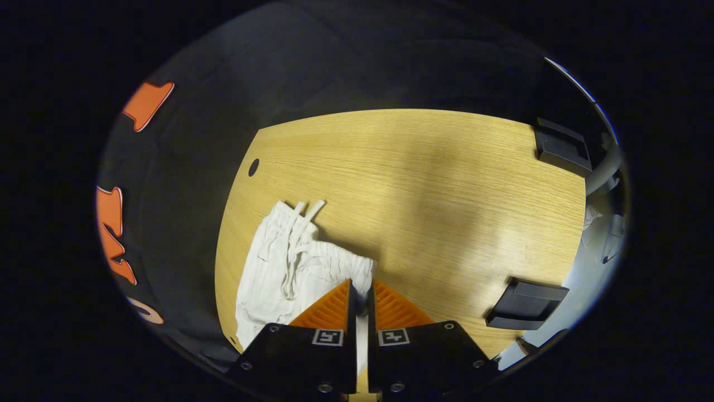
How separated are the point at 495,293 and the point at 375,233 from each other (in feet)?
0.489

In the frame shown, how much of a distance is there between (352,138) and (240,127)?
1.306 ft

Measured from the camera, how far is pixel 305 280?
0.180 meters

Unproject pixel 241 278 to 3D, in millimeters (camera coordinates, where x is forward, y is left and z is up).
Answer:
(301, 256, -183)

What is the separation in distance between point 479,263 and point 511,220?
55 millimetres

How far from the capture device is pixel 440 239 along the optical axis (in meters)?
0.155

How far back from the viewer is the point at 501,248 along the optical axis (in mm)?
121

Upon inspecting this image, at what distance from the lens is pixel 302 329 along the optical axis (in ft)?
0.204

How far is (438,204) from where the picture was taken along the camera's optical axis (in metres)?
0.165

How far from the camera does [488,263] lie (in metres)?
0.125

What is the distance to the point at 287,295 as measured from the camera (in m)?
0.218

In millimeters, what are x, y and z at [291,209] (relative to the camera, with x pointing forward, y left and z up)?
(255, 100, -7)

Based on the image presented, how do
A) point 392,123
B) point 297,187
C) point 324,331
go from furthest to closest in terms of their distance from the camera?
point 297,187 > point 392,123 > point 324,331

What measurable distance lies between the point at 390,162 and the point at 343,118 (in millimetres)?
142

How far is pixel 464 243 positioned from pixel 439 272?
4.0 centimetres

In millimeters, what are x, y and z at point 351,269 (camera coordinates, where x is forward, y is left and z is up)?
(151, 6, -65)

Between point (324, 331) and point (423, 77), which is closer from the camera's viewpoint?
point (324, 331)

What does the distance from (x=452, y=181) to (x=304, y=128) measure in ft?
0.976

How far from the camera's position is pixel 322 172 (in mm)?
257

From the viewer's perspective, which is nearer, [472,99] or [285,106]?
[285,106]

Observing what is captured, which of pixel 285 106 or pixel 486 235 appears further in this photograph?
pixel 285 106

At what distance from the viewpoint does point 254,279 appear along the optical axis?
10.91 inches

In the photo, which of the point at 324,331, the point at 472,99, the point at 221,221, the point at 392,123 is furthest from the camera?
the point at 472,99
